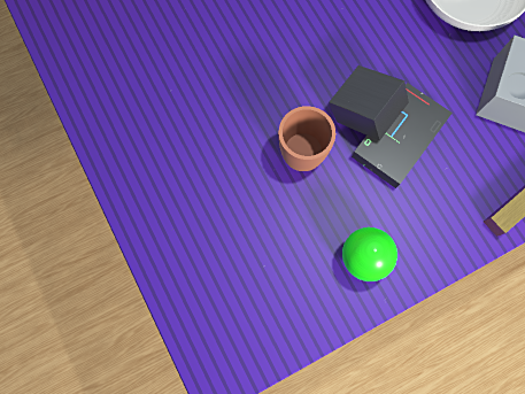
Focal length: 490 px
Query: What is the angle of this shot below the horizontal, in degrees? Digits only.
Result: 76
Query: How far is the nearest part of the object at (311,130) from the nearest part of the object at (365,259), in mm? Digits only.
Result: 97
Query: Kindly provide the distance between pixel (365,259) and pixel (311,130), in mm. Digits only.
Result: 194
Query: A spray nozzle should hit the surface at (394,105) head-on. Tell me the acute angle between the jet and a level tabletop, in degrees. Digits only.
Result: 27
